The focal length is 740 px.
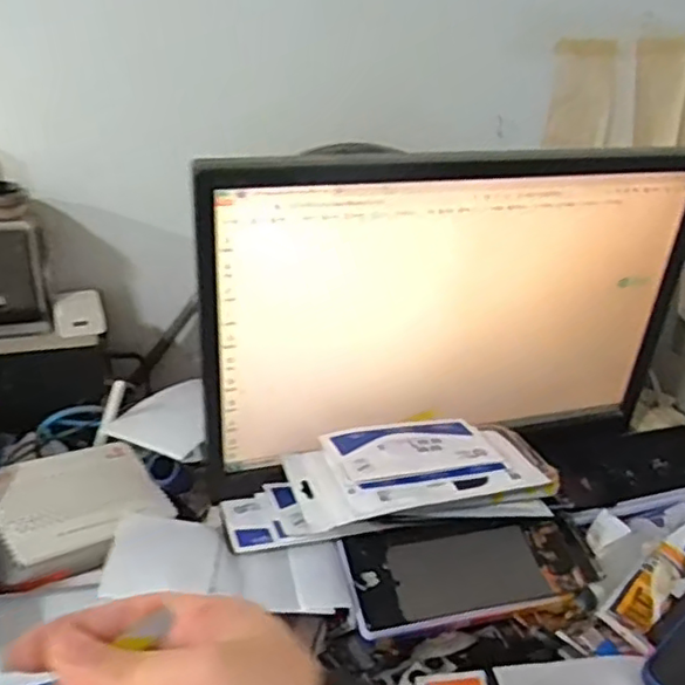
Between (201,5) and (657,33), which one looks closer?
(657,33)

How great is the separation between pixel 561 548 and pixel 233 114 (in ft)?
2.331

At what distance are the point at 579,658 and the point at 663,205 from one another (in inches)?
15.04

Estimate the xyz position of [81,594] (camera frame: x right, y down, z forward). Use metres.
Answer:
(-0.189, 0.182, 0.538)

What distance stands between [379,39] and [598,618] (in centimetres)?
69.8

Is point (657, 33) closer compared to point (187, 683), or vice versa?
point (187, 683)

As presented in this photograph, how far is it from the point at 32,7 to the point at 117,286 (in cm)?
40.0

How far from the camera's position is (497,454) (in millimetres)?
628

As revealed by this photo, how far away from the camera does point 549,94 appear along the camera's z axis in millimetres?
792

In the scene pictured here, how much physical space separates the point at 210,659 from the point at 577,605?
42.5 cm

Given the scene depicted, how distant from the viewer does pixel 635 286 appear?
679 millimetres

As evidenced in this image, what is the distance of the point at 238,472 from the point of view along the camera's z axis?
64.3cm

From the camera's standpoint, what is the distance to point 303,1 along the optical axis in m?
0.940

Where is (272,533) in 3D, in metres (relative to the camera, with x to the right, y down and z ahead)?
(-0.057, 0.155, 0.599)

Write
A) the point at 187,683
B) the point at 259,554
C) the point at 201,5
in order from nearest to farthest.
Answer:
the point at 187,683 < the point at 259,554 < the point at 201,5

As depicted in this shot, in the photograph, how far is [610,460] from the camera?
0.741 m

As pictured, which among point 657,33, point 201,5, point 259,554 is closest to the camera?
point 259,554

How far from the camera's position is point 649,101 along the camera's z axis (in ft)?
2.755

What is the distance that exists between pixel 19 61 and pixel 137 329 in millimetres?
416

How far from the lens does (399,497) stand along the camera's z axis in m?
0.581

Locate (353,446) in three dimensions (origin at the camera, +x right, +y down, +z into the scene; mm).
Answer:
(9, 89, 630)

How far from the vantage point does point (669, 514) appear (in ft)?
2.234

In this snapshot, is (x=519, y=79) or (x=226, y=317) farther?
(x=519, y=79)
